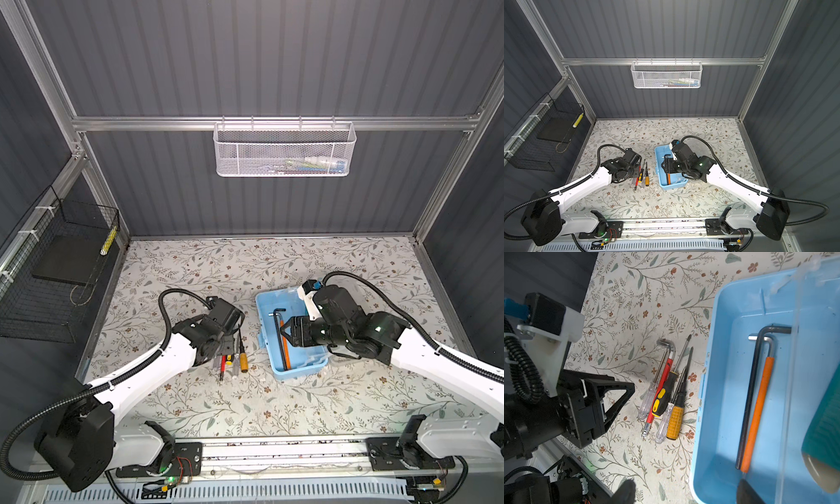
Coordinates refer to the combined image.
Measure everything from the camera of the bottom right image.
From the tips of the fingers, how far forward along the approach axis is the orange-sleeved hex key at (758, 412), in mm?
144 mm ahead.
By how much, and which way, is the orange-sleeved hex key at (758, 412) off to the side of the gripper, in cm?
Something like 10.7 cm right.
